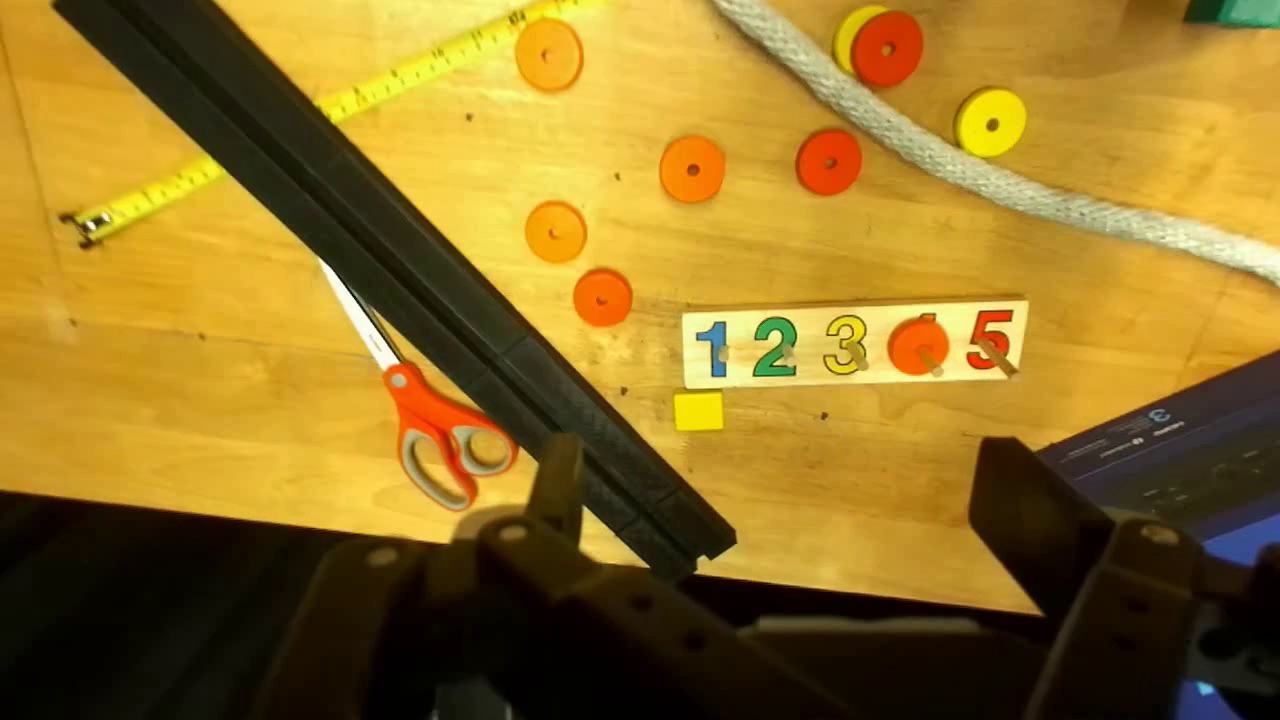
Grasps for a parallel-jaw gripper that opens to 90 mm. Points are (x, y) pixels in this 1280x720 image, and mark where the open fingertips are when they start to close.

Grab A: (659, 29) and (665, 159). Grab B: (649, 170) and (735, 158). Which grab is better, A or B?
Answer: B

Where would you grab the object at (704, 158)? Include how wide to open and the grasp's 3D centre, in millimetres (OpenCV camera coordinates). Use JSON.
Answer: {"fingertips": [[642, 170], [742, 160]], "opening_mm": 58, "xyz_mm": [28, -116, 429]}

